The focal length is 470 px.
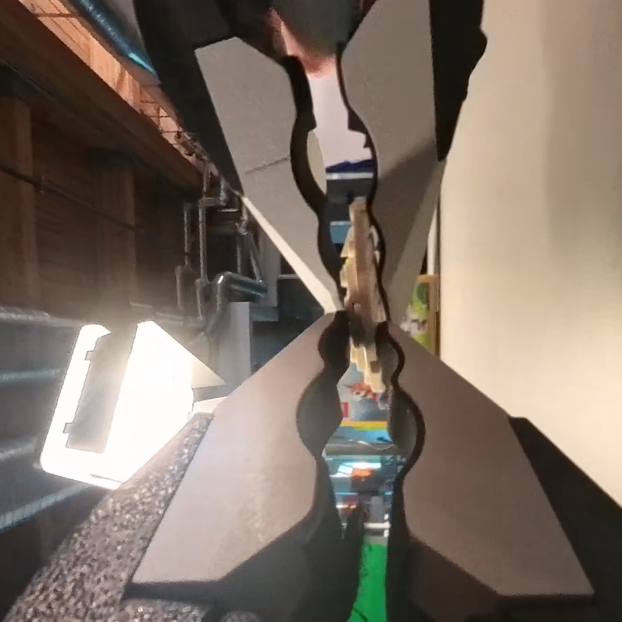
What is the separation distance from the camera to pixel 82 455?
58.1 centimetres

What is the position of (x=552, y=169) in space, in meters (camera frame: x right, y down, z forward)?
(0.092, -0.051, 0.174)

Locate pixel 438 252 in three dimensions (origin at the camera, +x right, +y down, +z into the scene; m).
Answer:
(0.162, -0.066, 0.573)

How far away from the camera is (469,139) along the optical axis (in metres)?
0.360

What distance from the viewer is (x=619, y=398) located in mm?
115

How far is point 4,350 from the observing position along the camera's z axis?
2.682 metres

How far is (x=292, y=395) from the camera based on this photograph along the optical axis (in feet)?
0.326

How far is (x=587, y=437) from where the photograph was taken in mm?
132

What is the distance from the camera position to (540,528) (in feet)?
0.212

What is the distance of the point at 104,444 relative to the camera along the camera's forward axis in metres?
0.565

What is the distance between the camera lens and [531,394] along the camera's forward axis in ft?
0.619

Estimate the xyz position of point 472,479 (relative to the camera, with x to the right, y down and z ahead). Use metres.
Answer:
(0.029, 0.030, 0.075)
